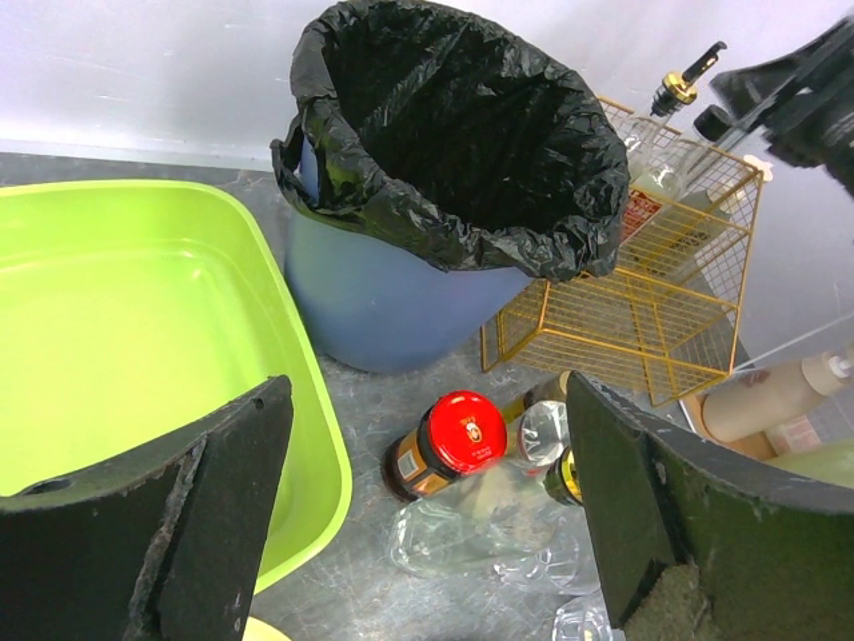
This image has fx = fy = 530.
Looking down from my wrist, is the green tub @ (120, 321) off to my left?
yes
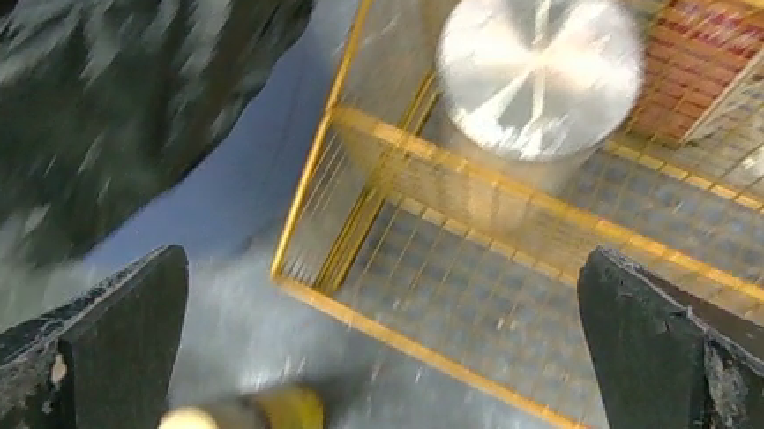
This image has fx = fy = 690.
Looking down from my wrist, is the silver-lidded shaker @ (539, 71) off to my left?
no
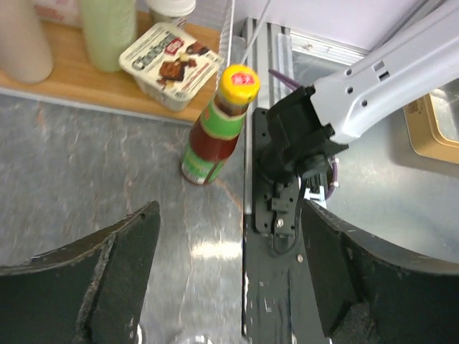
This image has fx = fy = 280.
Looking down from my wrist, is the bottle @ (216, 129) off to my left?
yes
